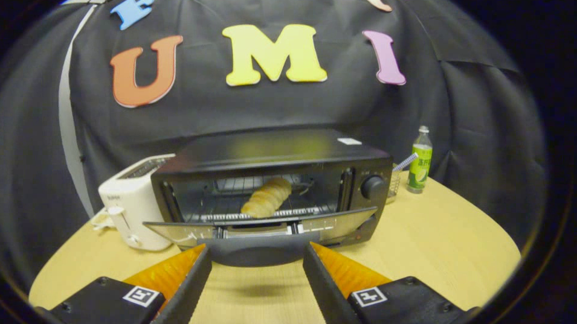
Operator: Which one's nearer, the point at (175,46) or the point at (317,275)?
Robot: the point at (317,275)
Operator: Which one's nearer, the point at (152,212) or the point at (245,82)?
Robot: the point at (152,212)
Operator: Which one's nearer, the point at (231,173) or the point at (327,39)?
Robot: the point at (231,173)
Operator: Guess how far the point at (264,75) is from the lens. Round it.
Robot: ~59 centimeters
Operator: How far would I have to move to get from the point at (231,173) to the point at (317,275) in a straight line? Round it.
Robot: ~16 centimeters
